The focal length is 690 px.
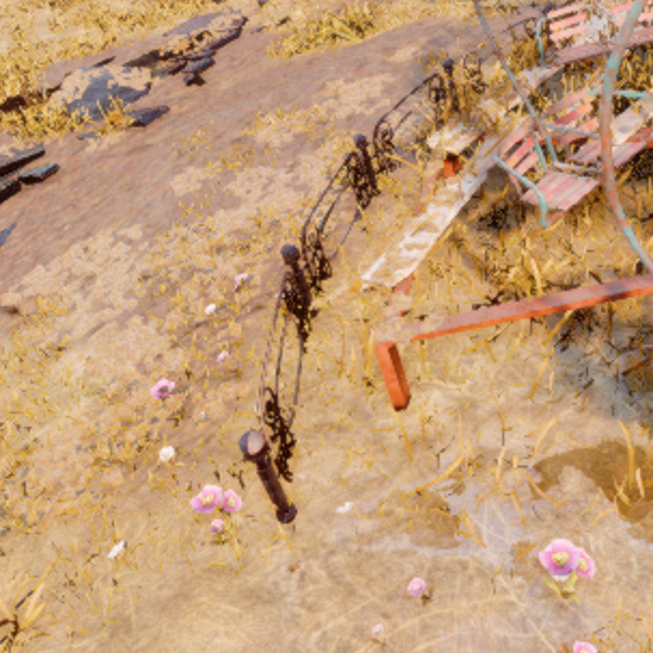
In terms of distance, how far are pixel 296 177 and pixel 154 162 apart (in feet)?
9.75

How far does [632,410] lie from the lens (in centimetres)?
459

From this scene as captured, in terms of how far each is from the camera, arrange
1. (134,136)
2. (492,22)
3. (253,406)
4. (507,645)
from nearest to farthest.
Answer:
(507,645) → (253,406) → (492,22) → (134,136)

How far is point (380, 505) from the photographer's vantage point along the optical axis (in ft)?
15.0

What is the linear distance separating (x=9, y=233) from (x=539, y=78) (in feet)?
24.4

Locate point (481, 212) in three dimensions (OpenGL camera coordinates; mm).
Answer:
(1597, 1181, -6819)

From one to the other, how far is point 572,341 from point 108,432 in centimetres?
354

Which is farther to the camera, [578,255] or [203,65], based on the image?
[203,65]

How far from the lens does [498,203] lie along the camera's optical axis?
271 inches

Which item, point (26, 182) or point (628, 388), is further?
point (26, 182)

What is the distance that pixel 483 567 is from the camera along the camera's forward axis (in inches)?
163

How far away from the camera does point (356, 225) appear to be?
705cm

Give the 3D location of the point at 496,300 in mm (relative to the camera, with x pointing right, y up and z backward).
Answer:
(1407, 230, -5556)

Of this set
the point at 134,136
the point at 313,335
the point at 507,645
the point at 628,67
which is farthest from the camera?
the point at 134,136

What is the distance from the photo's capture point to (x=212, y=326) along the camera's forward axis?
6537 millimetres

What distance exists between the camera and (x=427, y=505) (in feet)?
14.9

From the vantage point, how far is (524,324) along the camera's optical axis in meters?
5.47

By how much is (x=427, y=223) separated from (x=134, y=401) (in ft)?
9.20

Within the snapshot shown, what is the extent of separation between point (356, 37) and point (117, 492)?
1003cm

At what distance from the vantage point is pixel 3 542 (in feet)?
17.5

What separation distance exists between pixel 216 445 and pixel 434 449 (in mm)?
1651

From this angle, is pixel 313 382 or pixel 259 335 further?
pixel 259 335

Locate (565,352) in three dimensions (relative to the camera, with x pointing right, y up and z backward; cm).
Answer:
(182, -18, -512)
